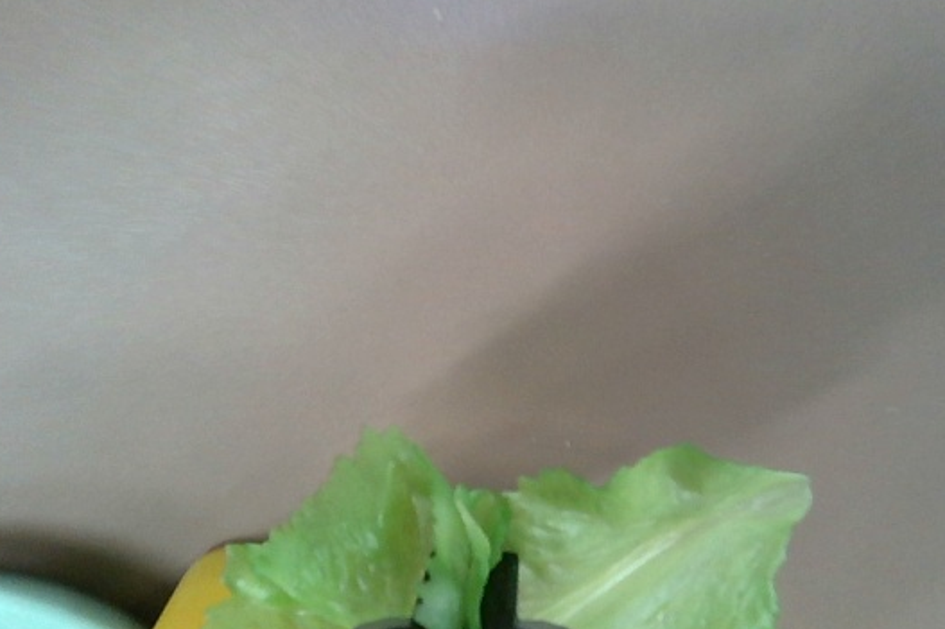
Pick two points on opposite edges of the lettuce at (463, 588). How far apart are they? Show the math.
Physical size ~ 12.8 cm
Opposite edges: (225, 576), (775, 605)
Size in the image = sqrt((775 - 225)**2 + (605 - 576)**2) = 551 px
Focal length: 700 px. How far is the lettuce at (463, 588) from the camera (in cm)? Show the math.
Distance = focal length * physical size / size in the image = 700 * 12.8 / 551 = 16.3 cm
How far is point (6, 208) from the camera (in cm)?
21.2
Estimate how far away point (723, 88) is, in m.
0.216
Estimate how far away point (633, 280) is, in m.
0.236
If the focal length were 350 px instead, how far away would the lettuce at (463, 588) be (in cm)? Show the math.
Distance = focal length * physical size / size in the image = 350 * 12.8 / 551 = 8.1 cm
